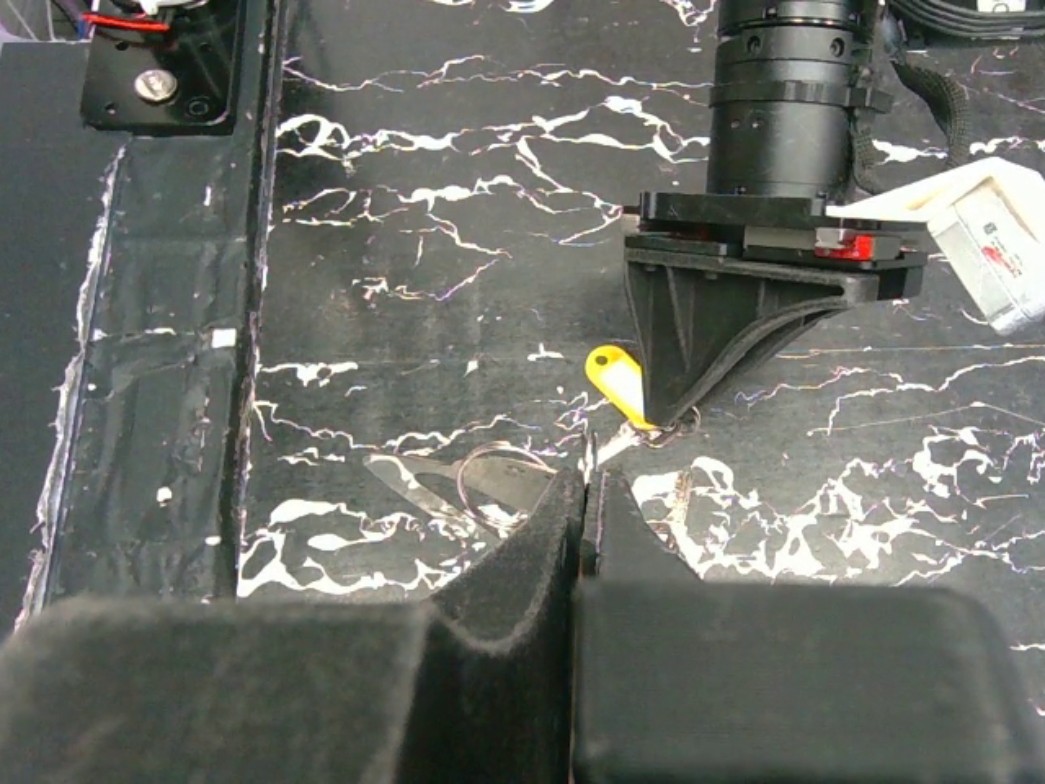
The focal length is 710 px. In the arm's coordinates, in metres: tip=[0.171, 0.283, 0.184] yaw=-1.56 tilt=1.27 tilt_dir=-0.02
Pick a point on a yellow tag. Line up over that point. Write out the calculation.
Yellow tag: pixel (613, 368)
Where the gripper would land: (555, 593)
Error right in the picture ≈ 0.024 m
Error up in the picture ≈ 0.105 m
Picture right, in the arm's axes = (cos(yaw), sin(yaw)) = (cos(-1.56), sin(-1.56)) = (0.011, -1.000)
Picture up, in the arm's axes = (-sin(yaw), cos(yaw)) = (1.000, 0.011)
Move = error right · picture right + error up · picture up = 0.024 · (0.011, -1.000) + 0.105 · (1.000, 0.011) = (0.105, -0.023) m
Goal = tip + move = (0.171, 0.283) + (0.105, -0.023) = (0.276, 0.260) m
Distance to move = √(0.105² + (-0.023)²) = 0.107 m
Already lined up (within 0.02 m)? 0.107 ≥ 0.02, so no
